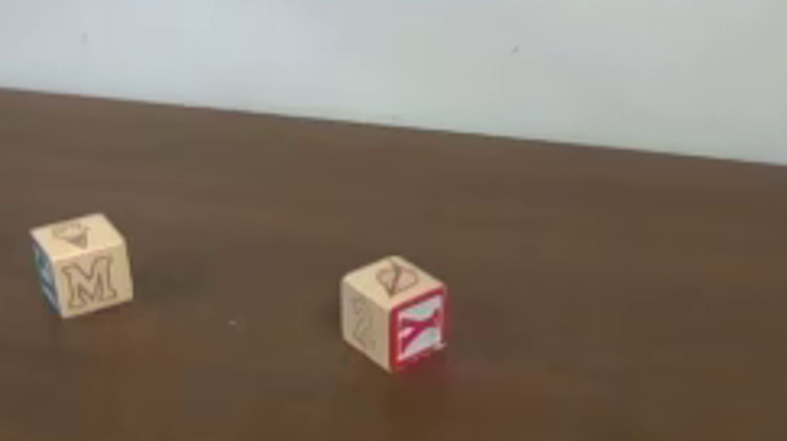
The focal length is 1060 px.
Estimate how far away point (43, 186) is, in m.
0.542
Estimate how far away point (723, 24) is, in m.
0.591
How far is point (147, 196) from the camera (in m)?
0.541
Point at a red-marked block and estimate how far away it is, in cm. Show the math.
Location: (393, 309)
Opposite edges: (395, 257), (395, 371)
Size in the image = 371 - 257 = 114 px
Physical size: about 4.6 cm
Depth = focal length * physical size / size in the image = 1060 * 4.6 / 114 = 42.8 cm
